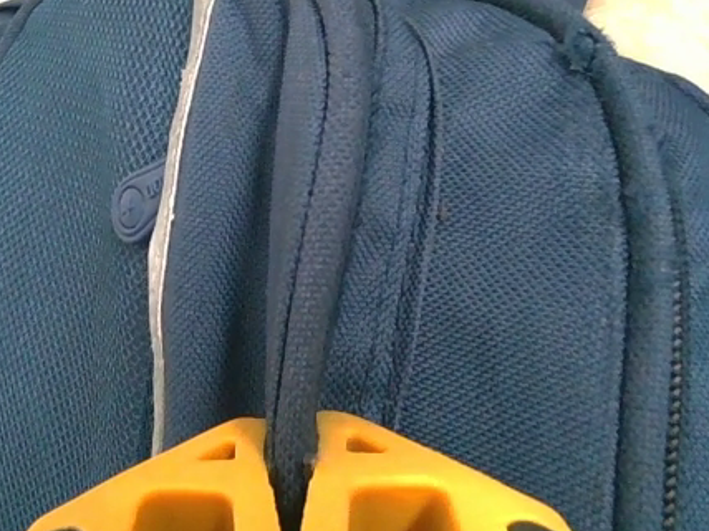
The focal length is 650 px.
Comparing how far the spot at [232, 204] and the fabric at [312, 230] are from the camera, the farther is the spot at [232, 204].
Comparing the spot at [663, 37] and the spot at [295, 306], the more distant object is the spot at [663, 37].
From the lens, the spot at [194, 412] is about 4.3 inches away.
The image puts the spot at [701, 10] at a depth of 12.0 inches.
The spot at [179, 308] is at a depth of 4.3 inches.
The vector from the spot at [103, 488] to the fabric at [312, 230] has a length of 1.6 inches.
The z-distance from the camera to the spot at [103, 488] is 2.8 inches.
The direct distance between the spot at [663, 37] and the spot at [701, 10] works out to 0.9 inches.
